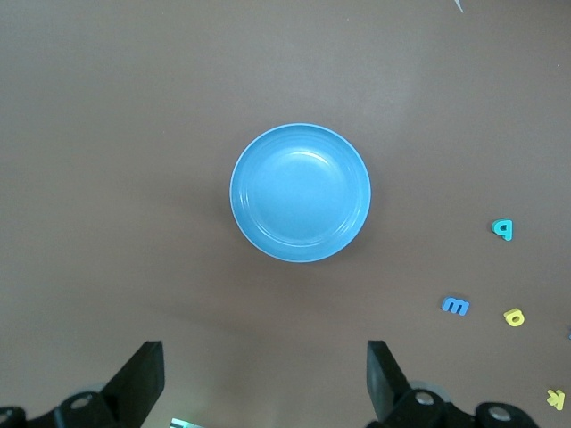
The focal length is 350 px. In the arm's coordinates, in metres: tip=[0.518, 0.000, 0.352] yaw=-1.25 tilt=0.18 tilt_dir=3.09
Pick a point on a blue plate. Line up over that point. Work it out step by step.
Blue plate: pixel (300, 186)
Going straight down, the gripper lands at: (296, 199)
Gap right in the image ≈ 0.005 m
Gap up in the image ≈ 0.018 m
Image right, in the arm's axes = (cos(yaw), sin(yaw)) = (cos(-1.25), sin(-1.25)) = (0.315, -0.949)
Image up, in the arm's axes = (-sin(yaw), cos(yaw)) = (0.949, 0.315)
Move = gap right · image right + gap up · image up = 0.005 · (0.315, -0.949) + 0.018 · (0.949, 0.315) = (0.019, 0.001) m
Target = tip + move = (0.518, 0.000) + (0.019, 0.001) = (0.537, 0.001) m
Length of the move = √(0.019² + 0.001²) = 0.019 m
Already lined up (within 0.02 m)? 0.019 < 0.02, so yes
